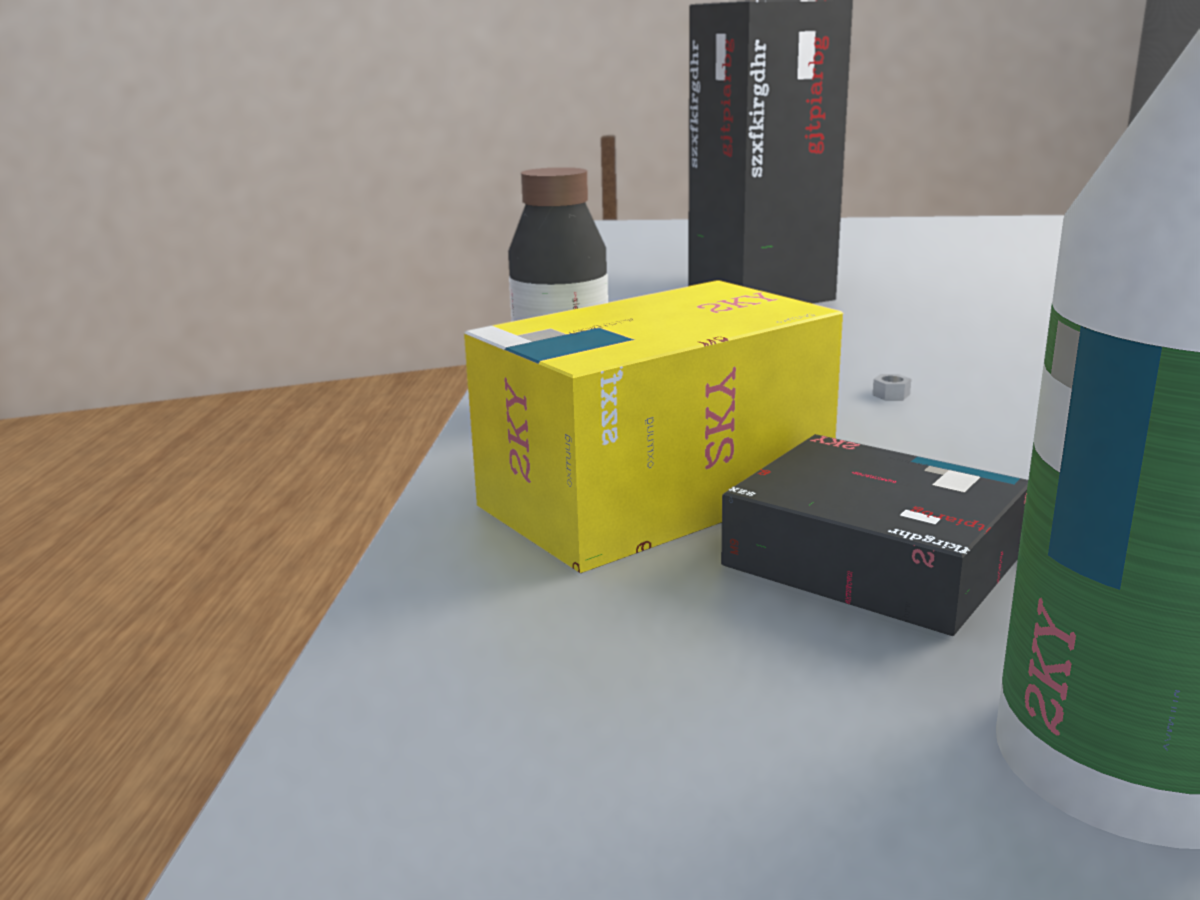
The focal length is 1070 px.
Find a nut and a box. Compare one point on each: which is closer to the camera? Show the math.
Nut: at (891, 386), depth ≈ 52.4 cm
Box: at (768, 144), depth ≈ 65.7 cm
Compare the depths: 52.4 < 65.7
Closer: nut
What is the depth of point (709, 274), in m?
0.720
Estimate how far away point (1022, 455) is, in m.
0.457
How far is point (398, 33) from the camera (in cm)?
290.8
